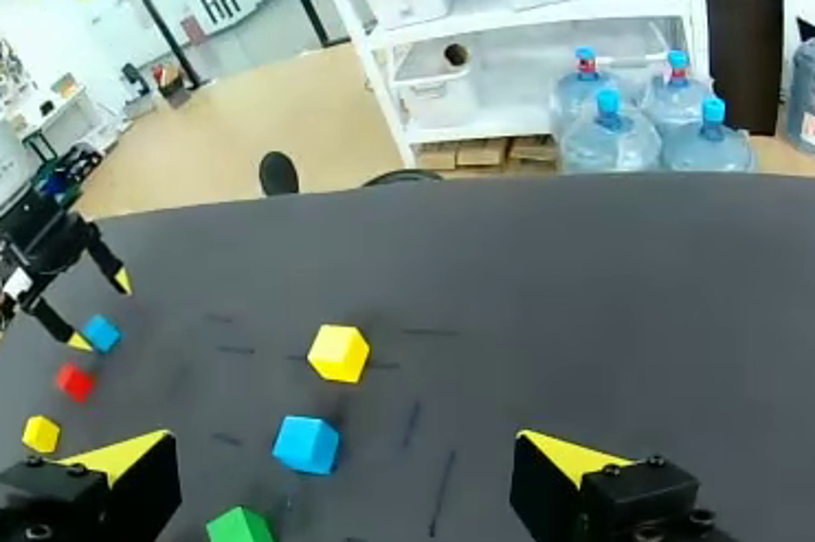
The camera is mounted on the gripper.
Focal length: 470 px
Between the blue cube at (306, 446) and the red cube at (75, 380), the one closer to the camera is the blue cube.
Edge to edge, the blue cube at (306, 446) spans 3.9 cm.
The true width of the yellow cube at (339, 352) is 4.0 cm.
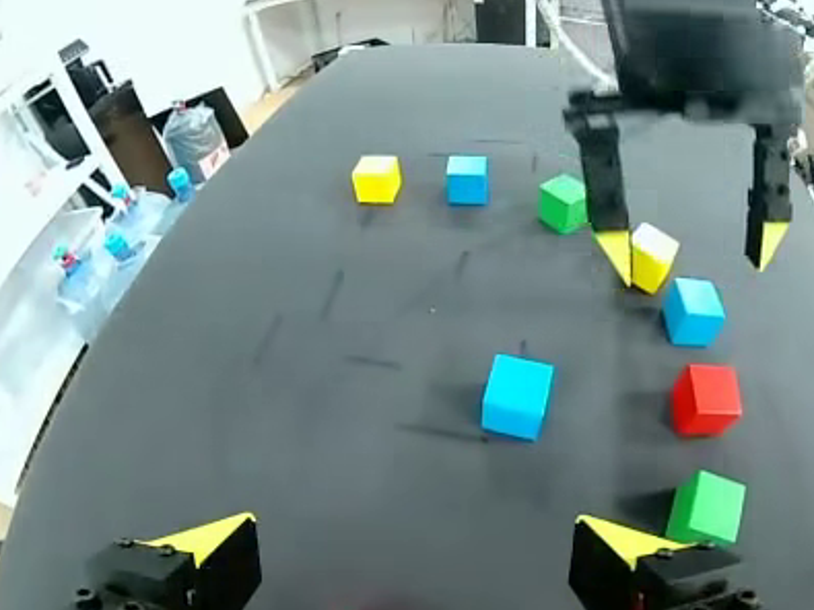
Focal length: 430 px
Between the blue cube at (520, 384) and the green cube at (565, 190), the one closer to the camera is the blue cube.
